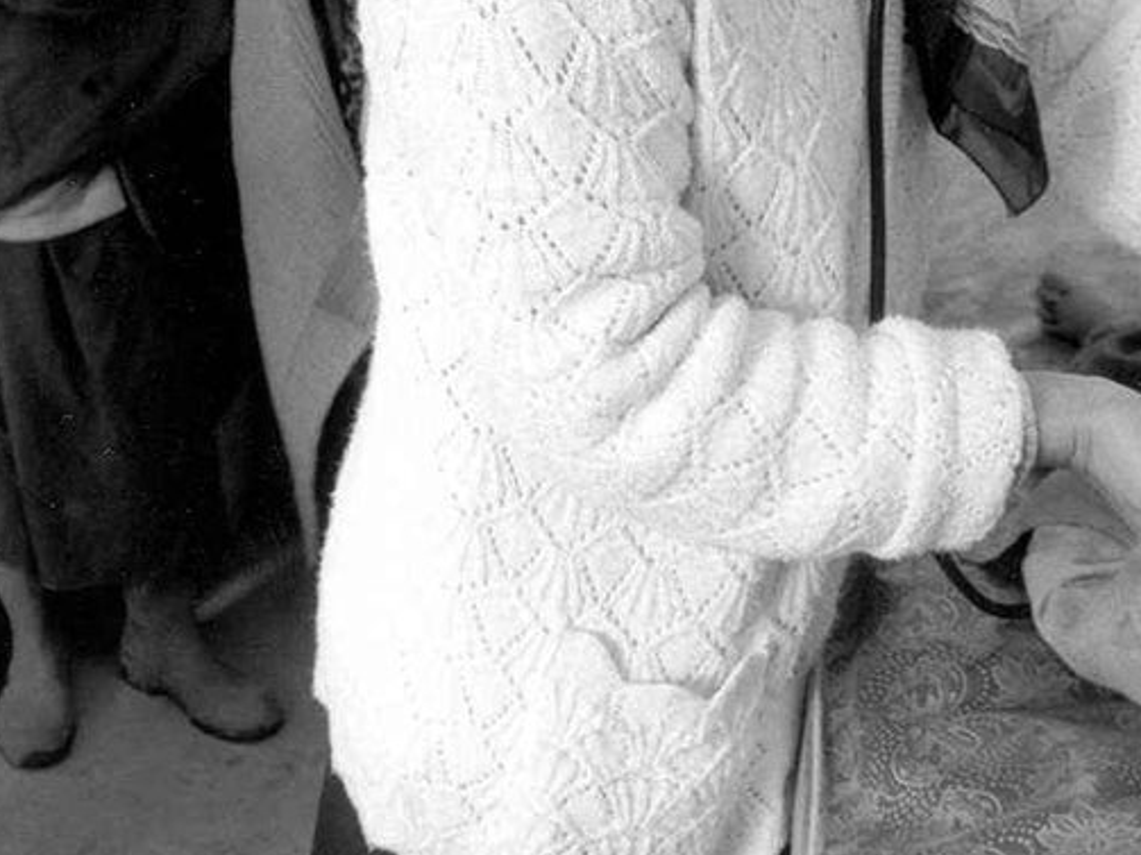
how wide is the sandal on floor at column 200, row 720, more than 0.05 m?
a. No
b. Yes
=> b. Yes
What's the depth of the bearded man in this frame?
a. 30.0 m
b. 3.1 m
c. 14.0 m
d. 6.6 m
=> b. 3.1 m
